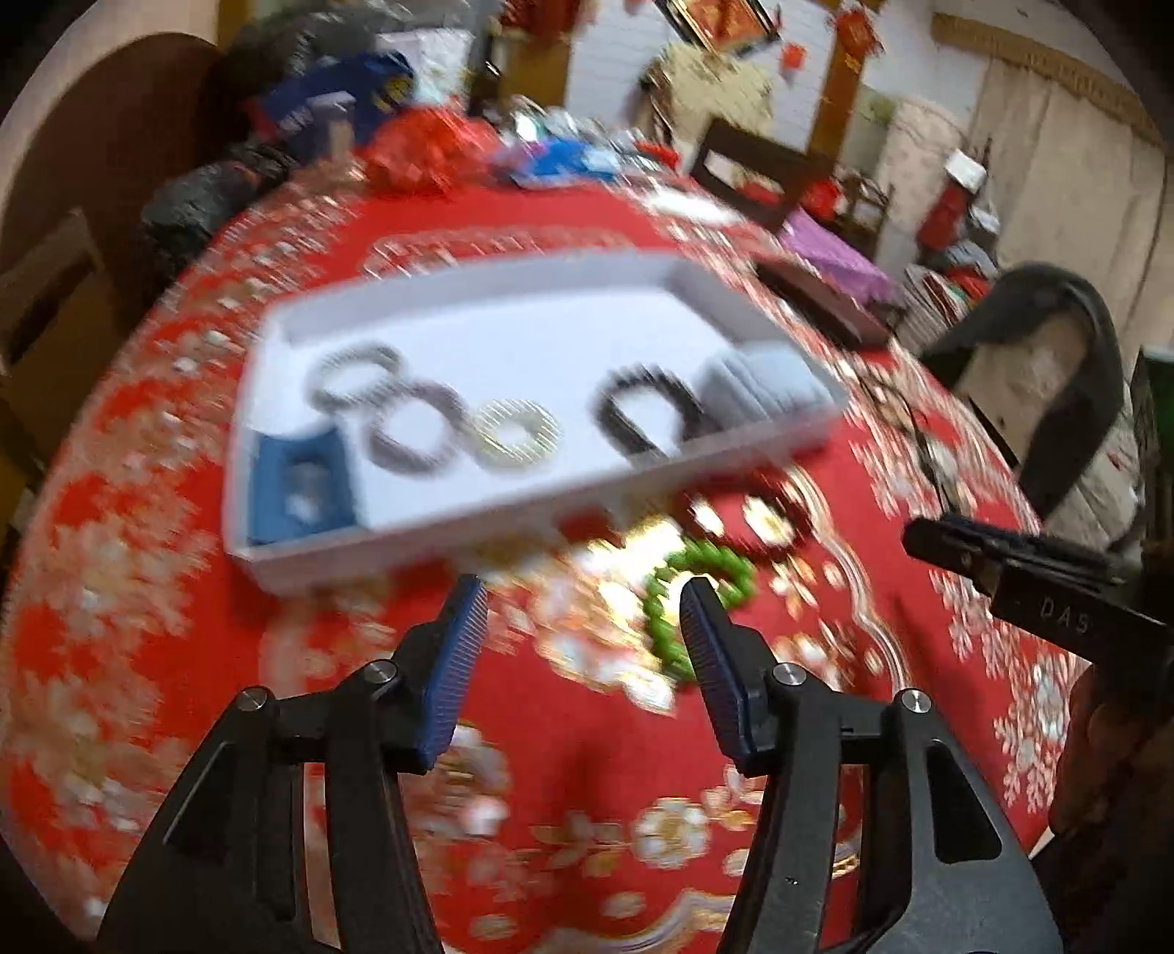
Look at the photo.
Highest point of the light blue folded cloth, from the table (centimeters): 4.9
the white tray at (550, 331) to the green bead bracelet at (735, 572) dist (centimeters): 20.4
